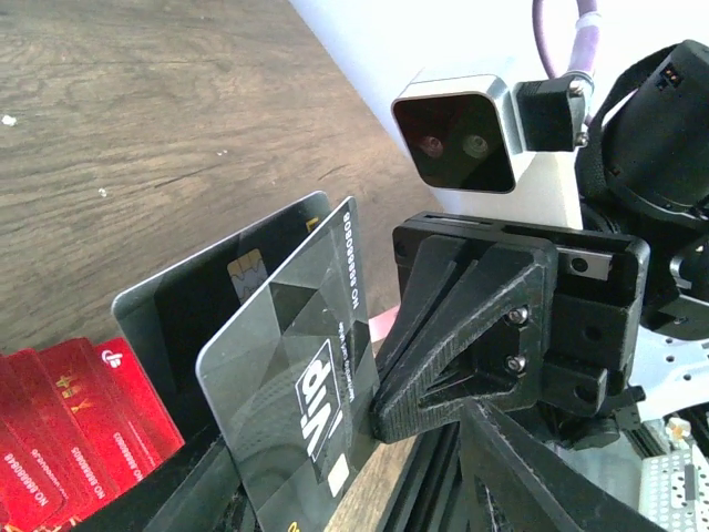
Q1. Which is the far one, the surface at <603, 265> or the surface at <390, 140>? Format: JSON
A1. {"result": "surface at <390, 140>"}

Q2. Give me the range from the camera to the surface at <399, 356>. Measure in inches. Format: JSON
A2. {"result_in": 5.6}

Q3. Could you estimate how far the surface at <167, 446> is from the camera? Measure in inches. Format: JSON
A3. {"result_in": 9.3}

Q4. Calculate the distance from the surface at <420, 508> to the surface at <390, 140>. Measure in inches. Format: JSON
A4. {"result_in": 19.7}

